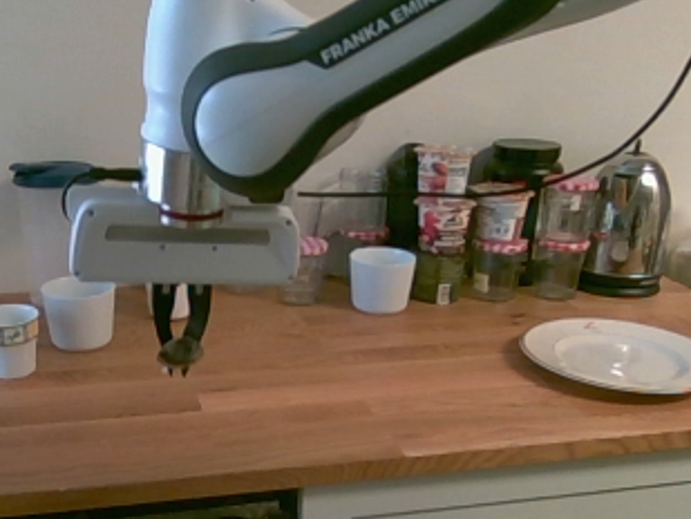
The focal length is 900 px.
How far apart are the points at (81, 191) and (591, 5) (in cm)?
41.5
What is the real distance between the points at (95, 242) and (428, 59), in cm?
33.8
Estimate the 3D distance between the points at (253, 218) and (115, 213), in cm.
12.1
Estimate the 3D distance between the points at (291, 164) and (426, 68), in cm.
10.7
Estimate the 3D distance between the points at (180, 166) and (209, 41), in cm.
10.0
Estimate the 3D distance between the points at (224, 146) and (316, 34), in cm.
9.3
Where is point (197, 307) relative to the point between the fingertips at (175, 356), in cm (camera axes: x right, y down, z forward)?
2.3, -4.5, -3.8
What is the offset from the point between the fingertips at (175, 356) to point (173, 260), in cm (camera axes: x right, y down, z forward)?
0.2, -8.3, -7.5
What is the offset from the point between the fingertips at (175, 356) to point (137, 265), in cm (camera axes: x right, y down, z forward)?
-3.0, -7.9, -7.8
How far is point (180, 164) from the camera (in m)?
0.732
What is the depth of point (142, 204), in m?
0.771
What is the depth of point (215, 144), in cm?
61.3
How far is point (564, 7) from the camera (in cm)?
54.8
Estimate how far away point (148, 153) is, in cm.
74.5
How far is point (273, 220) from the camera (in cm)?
79.2
